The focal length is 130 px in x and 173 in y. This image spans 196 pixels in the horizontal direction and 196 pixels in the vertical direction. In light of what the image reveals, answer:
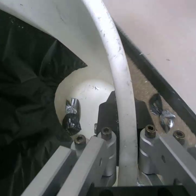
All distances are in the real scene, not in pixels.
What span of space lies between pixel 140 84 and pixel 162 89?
7.2 cm

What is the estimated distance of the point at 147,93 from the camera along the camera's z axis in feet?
1.459

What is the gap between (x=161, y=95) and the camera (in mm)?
441

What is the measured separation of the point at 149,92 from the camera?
0.445m

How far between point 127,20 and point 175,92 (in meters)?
0.226

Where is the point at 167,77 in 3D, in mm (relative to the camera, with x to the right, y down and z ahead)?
(215, -48, 389)

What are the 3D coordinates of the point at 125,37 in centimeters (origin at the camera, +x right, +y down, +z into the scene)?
(9.4, -15.2, 43.7)

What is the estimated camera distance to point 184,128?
1.363 feet

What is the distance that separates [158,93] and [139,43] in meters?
0.144

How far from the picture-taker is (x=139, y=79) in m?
0.456

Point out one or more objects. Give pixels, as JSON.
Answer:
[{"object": "trash bag", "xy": [10, 95]}]

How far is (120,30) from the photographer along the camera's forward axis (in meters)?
0.438

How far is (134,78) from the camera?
456 mm

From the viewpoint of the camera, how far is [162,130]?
416 mm

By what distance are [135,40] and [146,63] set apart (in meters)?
0.069
